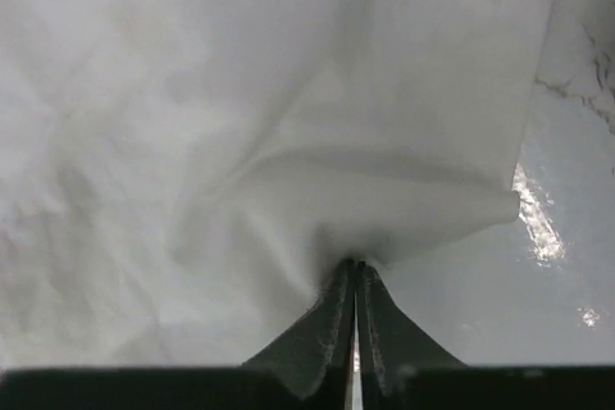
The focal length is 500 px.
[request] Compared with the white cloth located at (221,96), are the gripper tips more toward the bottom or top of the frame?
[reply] The gripper tips are nearer the bottom of the frame than the white cloth located at (221,96).
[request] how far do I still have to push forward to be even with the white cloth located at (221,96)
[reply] 39 mm or so.
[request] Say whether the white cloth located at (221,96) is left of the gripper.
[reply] yes
